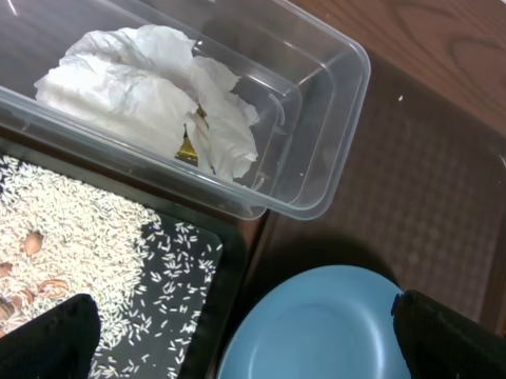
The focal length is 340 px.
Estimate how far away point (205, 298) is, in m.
0.292
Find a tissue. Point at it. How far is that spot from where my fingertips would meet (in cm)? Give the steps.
Where the fingertips would meet: pixel (241, 311), depth ≈ 9.5 cm
Tissue: pixel (130, 82), depth ≈ 22.1 cm
Ahead = object depth − fingertip depth = 22.1 − 9.5 = 12.6 cm
Right of the fingertips ≈ -7.3 cm
Down from the fingertips ≈ -10.3 cm
Straight-line distance = √(ahead² + right² + down²) = √(12.6² + (-7.3)² + (-10.3)²) = 17.8 cm
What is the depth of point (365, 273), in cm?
30.2
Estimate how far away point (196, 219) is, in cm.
29.2
